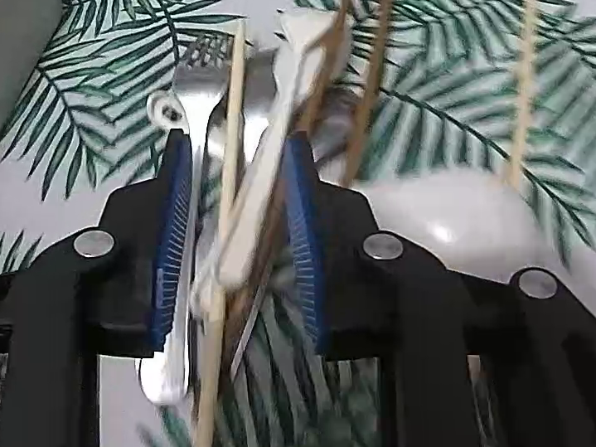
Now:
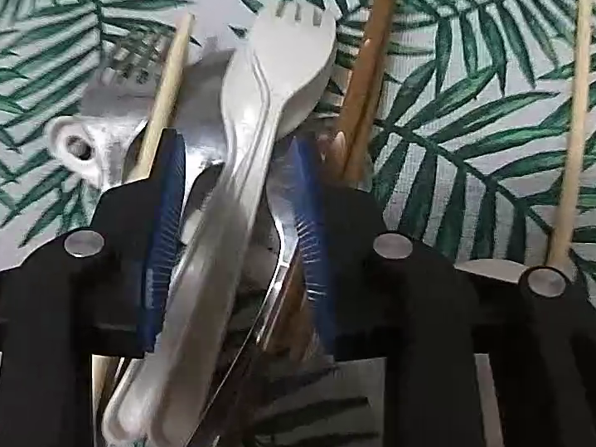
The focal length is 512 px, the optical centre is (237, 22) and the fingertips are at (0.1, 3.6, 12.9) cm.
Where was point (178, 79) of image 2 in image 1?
[242, 67]
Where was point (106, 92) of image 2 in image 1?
[189, 77]
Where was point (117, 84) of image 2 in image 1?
[196, 72]
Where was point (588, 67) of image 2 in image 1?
[533, 52]
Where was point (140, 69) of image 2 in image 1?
[211, 63]
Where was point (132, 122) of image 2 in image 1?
[210, 97]
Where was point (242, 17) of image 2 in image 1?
[282, 26]
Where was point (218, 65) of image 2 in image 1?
[268, 58]
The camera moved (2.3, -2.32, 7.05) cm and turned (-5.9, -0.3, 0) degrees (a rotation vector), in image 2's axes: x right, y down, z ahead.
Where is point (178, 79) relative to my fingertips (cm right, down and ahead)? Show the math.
In image 1: (242, 67)
Lens distortion: small
Corrected for the turn = (242, 67) rotated by (5.9, 0.3, 0) degrees = (245, 14)
Disparity in x = 245 - 178 = 67 px
Pixels from centre = 245 - 237 = 8 px
Depth = (focal length · move right - pixels from centre · move ahead) / disparity = (512 · 2.3 - 8 · 7.05) / 67 = (1177.6 - 56.4) / 67 = 1121.2 / 67 = 16.7 cm
Right of the camera = (x - centre x) · depth / focal length = (178 - 237) · 16.7 / 512 = -1.9 cm
Down from the camera = (y - centre y) · depth / focal length = (79 - 22) · 16.7 / 512 = 1.9 cm
From the fingertips = (right, down, depth) - fingertips = (-1.9, 1.9, 16.7) - (0.1, 3.6, 12.9) = (-2.0, -1.7, 3.8) cm
Would the fingertips close on that exact spot? no
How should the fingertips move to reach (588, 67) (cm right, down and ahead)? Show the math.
In image 1: (533, 52)
Lens distortion: noticeable, but triangulation still works here
Corrected for the turn = (533, 52) rotated by (5.9, 0.3, 0) degrees = (536, -1)
Disparity in y = -1 - 67 = -68 px
Pixels from centre = -1 - 22 = -23 px
Depth = (focal length · move down - pixels from centre · move ahead) / disparity = (512 · (-2.32) - (-23) · 7.05) / (-68) = (-1187.84 - (-162.15)) / (-68) = -1025.69 / (-68) = 15.1 cm
Right of the camera ≈ 12.5 cm
Down from the camera ≈ 1.6 cm
From the fingertips = (right, down, depth) - fingertips = (12.5, 1.6, 15.1) - (0.1, 3.6, 12.9) = (12.4, -2.0, 2.2) cm
Would the fingertips close on that exact spot? no
